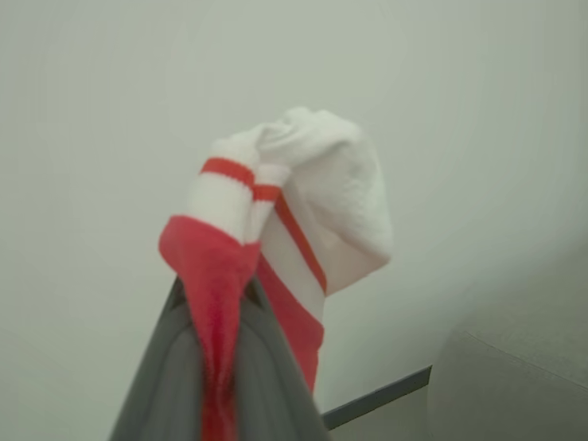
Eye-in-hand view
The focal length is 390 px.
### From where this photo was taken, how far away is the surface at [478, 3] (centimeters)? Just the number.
86.8

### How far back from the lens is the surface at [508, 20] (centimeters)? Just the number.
91.7

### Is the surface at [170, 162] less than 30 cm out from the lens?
no

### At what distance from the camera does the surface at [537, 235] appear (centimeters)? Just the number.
112.3

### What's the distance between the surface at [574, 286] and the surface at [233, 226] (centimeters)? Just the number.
81.4

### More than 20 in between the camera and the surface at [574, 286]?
yes

